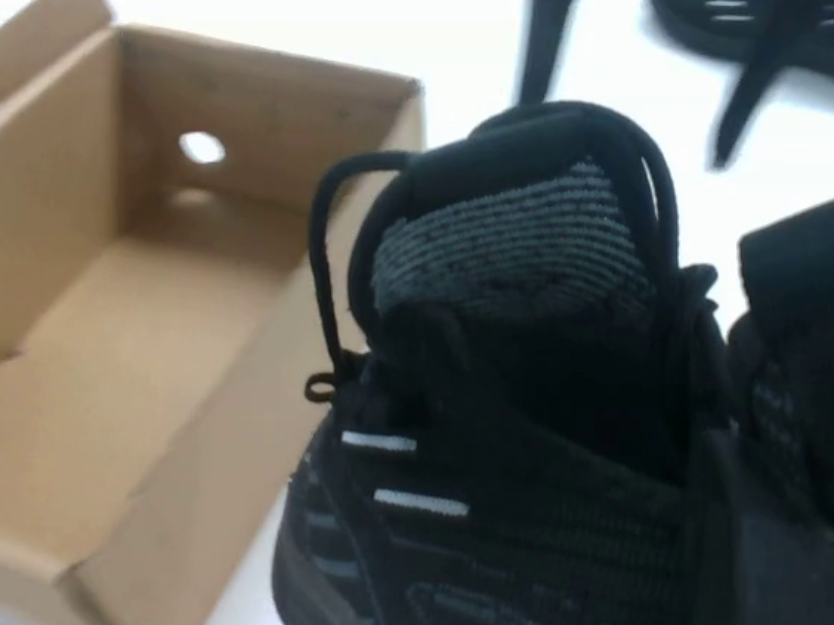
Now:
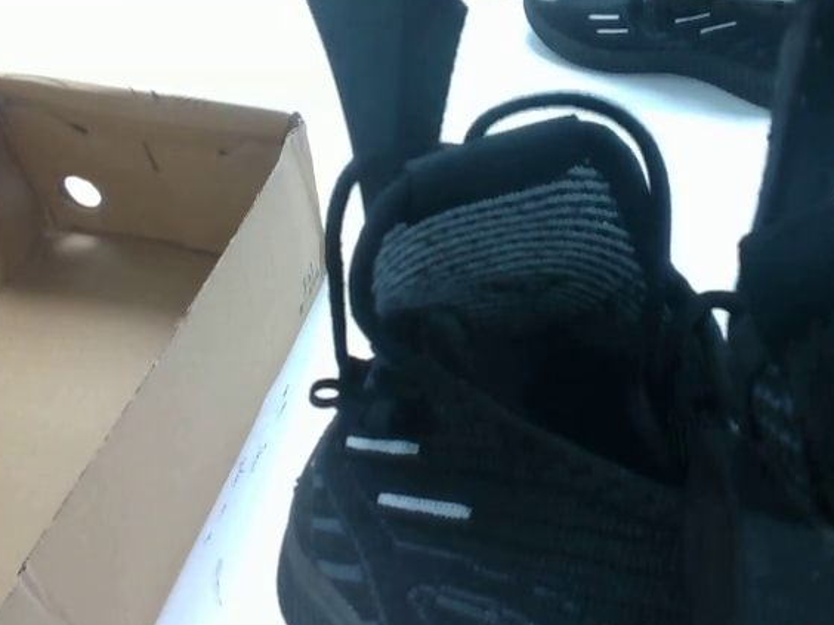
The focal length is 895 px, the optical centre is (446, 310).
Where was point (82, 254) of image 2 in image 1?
[196, 209]
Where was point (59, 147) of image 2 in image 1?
[188, 102]
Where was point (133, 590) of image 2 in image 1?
[239, 528]
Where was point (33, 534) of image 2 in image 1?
[143, 468]
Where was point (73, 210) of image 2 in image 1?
[193, 165]
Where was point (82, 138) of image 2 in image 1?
[210, 94]
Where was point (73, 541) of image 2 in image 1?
[194, 472]
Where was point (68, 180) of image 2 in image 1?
[192, 135]
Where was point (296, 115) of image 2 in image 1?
[415, 82]
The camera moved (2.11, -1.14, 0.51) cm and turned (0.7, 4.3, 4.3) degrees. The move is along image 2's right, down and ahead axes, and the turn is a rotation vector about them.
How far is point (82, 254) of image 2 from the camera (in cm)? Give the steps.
Match in image 1: (196, 209)
Lens distortion: small
With the camera's turn undone = (196, 209) rotated by (-0.7, -4.3, -4.3) degrees = (116, 240)
Parallax in x = 116 − 82 = 34 px
Pixels from centre = 116 − 446 = -330 px
Depth = (focal length × move right − pixels from centre × move ahead) ÷ parallax = (895 × 2.11 − (-330) × 0.51) ÷ 34 = (1888.45 − (-168.3)) ÷ 34 = 2056.75 ÷ 34 = 60.5 cm
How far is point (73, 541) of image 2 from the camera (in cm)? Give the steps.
Match in image 1: (194, 472)
Lens distortion: small
With the camera's turn undone = (194, 472) rotated by (-0.7, -4.3, -4.3) degrees = (133, 509)
Parallax in x = 133 − 73 = 60 px
Pixels from centre = 133 − 446 = -313 px
Depth = (focal length × move right − pixels from centre × move ahead) ÷ parallax = (895 × 2.11 − (-313) × 0.51) ÷ 60 = (1888.45 − (-159.63)) ÷ 60 = 2048.08 ÷ 60 = 34.1 cm
